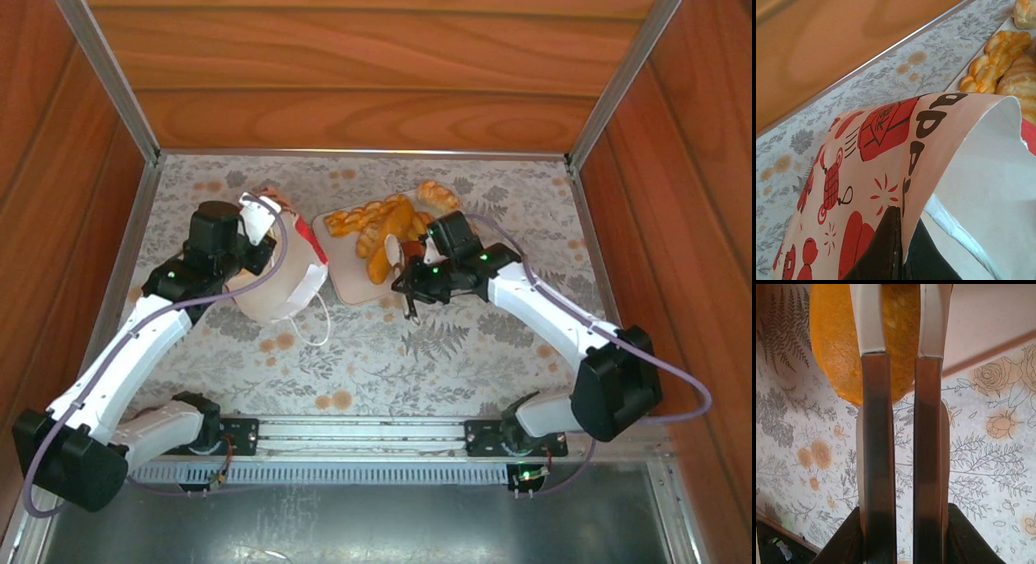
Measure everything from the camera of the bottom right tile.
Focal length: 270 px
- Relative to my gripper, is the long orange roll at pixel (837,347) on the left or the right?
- Going by the photo, left.
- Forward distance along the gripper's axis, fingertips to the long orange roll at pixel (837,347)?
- Looks like 4.7 centimeters.
